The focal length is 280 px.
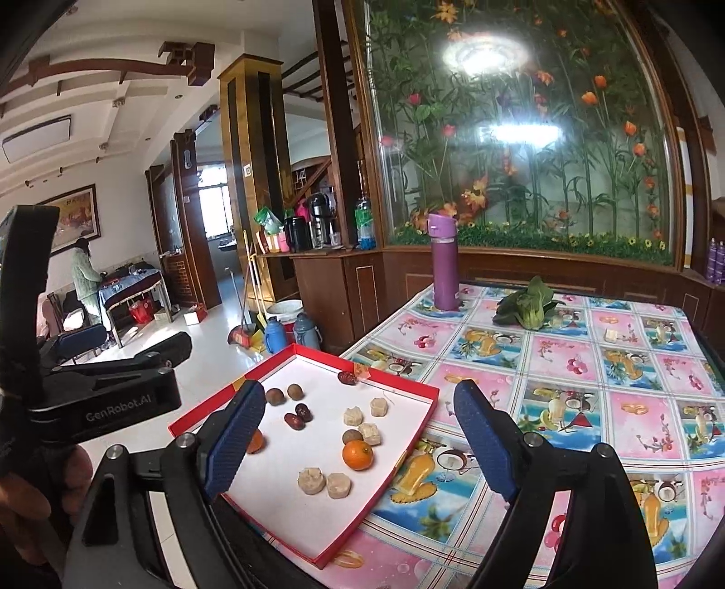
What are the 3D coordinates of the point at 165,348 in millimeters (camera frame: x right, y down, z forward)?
(-113, 25, 133)

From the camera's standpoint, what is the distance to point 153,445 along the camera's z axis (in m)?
1.124

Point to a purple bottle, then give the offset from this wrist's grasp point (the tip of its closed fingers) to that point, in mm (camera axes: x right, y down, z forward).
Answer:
[443, 263], offset (189, -134, 477)

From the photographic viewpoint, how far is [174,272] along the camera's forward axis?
3565 mm

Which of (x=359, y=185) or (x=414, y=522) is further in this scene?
(x=359, y=185)

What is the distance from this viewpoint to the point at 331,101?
140.3 centimetres

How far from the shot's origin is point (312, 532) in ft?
0.625

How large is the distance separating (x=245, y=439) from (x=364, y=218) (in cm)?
158.3

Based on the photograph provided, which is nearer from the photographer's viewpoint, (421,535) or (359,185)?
(421,535)

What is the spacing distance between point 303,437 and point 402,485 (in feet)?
0.430

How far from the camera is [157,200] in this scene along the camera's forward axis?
3549 millimetres

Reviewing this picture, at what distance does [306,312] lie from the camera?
1.960m

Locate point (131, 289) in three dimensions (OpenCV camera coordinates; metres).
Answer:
(-2.764, -0.207, 2.556)

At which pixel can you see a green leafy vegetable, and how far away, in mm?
(528,306), 466 mm

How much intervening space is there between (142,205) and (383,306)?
4.583 metres

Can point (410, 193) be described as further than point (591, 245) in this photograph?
Yes

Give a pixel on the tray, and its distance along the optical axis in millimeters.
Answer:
(399,385), 375 millimeters

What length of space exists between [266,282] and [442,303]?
5.995 ft

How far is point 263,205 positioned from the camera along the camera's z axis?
2007mm

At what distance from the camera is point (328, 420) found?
335 mm

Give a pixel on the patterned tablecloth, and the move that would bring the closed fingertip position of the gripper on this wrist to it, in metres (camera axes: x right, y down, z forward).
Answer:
[589, 385], offset (0.347, 0.083, 0.173)
